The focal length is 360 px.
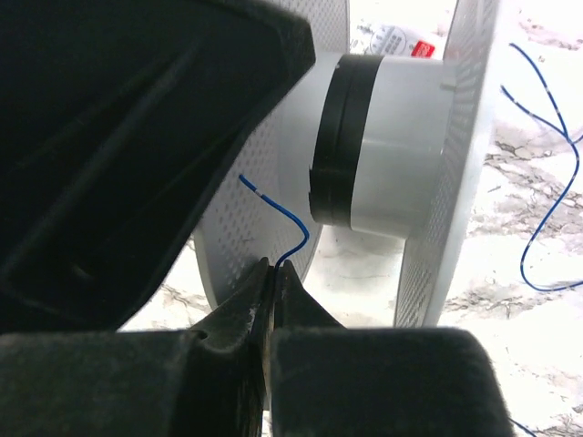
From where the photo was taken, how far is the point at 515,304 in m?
0.249

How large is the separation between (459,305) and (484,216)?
67 mm

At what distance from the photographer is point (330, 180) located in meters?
0.143

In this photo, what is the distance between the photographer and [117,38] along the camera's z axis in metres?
0.055

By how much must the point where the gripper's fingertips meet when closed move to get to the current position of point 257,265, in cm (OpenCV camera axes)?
(-0.8, -0.3, -1.4)

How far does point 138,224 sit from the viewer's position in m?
0.069

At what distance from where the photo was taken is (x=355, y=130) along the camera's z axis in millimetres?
132

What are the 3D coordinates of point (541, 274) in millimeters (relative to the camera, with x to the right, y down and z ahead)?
(170, 37, 243)

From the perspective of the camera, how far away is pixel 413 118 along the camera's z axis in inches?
4.86

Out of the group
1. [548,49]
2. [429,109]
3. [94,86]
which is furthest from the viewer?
[548,49]

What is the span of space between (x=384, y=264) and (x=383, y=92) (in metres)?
0.168

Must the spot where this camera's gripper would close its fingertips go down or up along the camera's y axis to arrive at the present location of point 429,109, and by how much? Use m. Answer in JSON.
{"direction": "up", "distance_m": 0.058}

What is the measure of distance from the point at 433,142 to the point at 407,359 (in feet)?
0.346

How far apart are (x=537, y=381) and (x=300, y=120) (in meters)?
0.252

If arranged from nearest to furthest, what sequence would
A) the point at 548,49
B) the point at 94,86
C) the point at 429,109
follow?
the point at 94,86, the point at 429,109, the point at 548,49

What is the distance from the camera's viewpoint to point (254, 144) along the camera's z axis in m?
0.121

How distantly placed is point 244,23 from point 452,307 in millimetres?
251

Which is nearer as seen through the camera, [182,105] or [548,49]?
[182,105]

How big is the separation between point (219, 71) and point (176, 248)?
0.116ft

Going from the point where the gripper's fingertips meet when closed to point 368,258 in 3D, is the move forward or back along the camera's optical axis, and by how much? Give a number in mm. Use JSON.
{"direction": "forward", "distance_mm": 126}

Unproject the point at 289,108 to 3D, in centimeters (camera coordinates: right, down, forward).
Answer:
(-0.2, -4.4, 13.9)

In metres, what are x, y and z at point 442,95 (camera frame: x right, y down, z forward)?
(0.051, -0.043, 0.122)

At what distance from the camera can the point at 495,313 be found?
9.95 inches

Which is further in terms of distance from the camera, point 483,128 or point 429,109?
point 429,109

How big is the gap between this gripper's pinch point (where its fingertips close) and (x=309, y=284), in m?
0.144

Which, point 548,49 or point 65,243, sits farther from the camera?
point 548,49

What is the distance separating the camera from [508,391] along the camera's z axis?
0.831ft
